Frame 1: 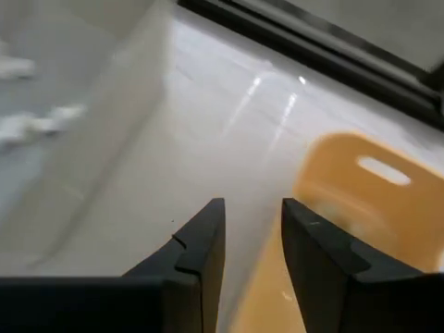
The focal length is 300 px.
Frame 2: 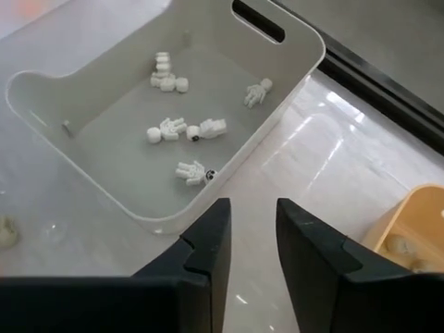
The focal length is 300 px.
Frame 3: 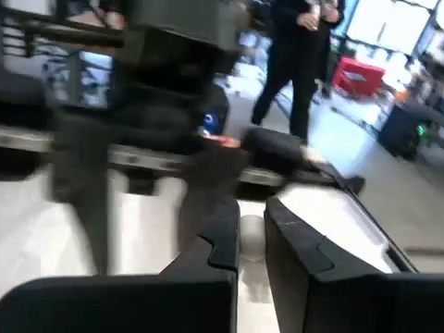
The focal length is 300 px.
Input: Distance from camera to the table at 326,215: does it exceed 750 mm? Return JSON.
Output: {"result": false}
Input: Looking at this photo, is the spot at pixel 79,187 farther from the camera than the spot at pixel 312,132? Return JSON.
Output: {"result": false}
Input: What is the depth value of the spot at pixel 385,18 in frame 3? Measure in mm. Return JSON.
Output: {"result_mm": 3982}
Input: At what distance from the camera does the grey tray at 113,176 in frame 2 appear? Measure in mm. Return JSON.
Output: {"result_mm": 248}
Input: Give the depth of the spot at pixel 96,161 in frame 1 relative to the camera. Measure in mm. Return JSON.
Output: {"result_mm": 192}
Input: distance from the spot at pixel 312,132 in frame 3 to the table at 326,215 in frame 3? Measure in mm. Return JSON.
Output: {"result_mm": 2997}
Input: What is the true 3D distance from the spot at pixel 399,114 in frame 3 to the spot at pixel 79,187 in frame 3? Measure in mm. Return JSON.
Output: {"result_mm": 3688}
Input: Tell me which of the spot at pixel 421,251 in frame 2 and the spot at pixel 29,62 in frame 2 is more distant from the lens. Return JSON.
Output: {"result": "spot at pixel 29,62 in frame 2"}
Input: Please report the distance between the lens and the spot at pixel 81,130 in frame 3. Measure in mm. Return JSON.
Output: {"result_mm": 135}
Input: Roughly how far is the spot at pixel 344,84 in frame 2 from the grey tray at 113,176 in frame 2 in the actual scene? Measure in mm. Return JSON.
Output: {"result_mm": 247}
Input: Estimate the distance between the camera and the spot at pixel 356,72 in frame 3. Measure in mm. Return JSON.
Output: {"result_mm": 4209}
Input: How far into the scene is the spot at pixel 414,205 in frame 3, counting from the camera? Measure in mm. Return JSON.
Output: {"result_mm": 2432}
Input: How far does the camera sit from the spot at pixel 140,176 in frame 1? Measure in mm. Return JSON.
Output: {"result_mm": 212}
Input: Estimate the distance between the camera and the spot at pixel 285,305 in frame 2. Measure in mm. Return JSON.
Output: {"result_mm": 223}
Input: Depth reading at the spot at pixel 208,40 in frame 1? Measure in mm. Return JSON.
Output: {"result_mm": 261}
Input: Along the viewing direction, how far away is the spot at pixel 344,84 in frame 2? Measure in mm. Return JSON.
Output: {"result_mm": 314}
